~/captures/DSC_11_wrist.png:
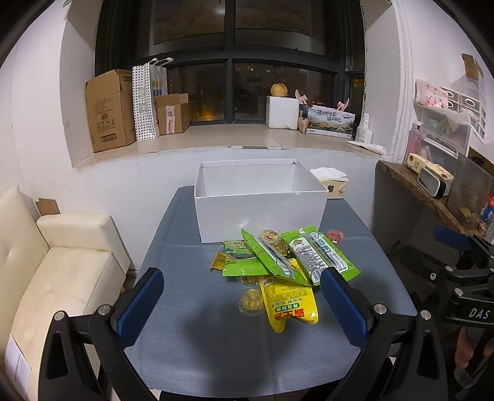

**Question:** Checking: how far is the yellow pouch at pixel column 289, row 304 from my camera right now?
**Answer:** 0.263 m

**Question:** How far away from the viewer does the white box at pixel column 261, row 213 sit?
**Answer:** 0.390 m

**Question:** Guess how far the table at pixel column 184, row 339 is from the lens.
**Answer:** 0.237 m

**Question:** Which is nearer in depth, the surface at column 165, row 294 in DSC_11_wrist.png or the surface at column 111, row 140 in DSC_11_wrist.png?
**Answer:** the surface at column 165, row 294 in DSC_11_wrist.png

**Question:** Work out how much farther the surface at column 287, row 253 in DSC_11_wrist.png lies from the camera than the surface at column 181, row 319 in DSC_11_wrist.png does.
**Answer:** 0.098 m

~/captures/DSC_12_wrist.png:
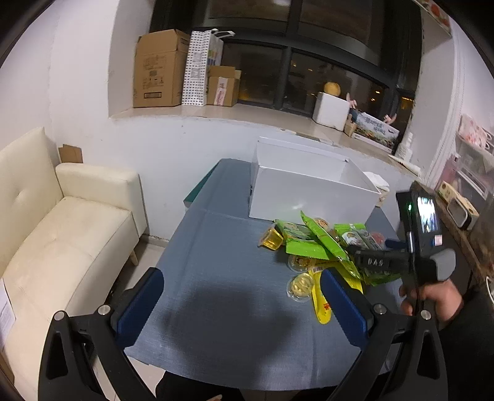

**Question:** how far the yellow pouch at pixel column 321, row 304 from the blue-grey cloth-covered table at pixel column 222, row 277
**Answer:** 0.158 m

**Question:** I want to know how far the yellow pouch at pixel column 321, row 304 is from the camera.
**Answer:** 0.246 m

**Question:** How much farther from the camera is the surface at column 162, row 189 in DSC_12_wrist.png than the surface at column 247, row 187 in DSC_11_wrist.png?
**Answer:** 0.203 m

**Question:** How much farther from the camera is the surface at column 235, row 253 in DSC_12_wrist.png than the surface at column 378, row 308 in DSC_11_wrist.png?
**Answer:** 0.257 m

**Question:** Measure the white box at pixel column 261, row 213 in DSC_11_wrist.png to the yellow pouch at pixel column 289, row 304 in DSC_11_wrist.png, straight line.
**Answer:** 0.192 m

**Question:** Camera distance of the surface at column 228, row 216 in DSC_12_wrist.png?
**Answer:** 0.392 m

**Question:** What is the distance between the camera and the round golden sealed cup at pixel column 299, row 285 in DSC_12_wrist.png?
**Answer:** 0.272 m

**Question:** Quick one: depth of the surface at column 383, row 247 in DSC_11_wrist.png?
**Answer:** 1.031 m

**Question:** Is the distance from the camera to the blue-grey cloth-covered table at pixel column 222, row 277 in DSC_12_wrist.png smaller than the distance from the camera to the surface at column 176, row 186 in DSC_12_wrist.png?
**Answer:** yes

